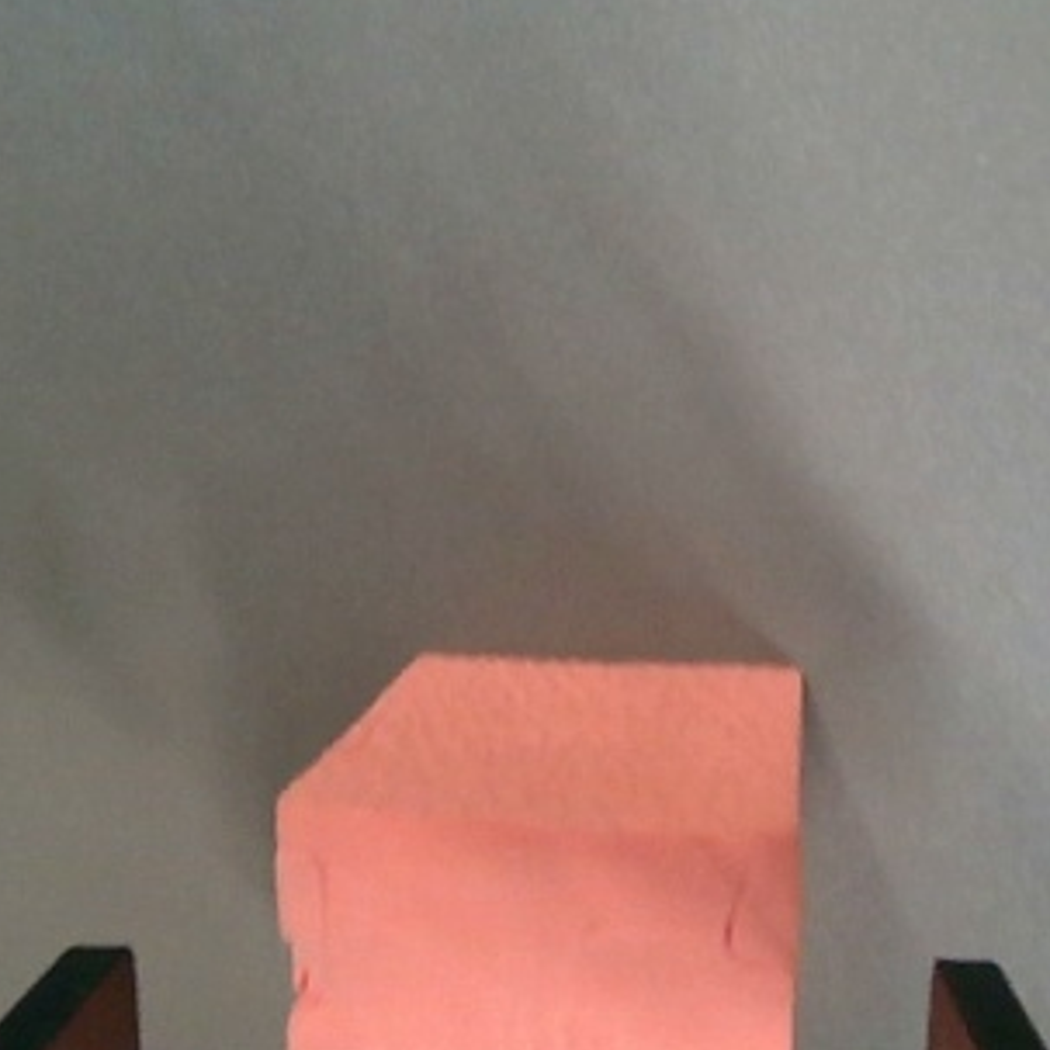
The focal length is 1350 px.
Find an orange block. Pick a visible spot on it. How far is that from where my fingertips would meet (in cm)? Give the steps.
Where the fingertips would meet: pixel (536, 1035), depth ≈ 16.4 cm
Orange block: pixel (545, 857), depth ≈ 14.6 cm
Forward = object depth - fingertip depth = 14.6 - 16.4 = -1.8 cm
Right of the fingertips ≈ 0.2 cm
Down from the fingertips ≈ -2.6 cm
Total distance = √(forward² + right² + down²) = √((-1.8)² + 0.2² + (-2.6)²) = 3.2 cm
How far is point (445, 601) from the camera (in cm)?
20.2
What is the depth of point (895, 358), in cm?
18.8
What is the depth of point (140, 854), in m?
0.215
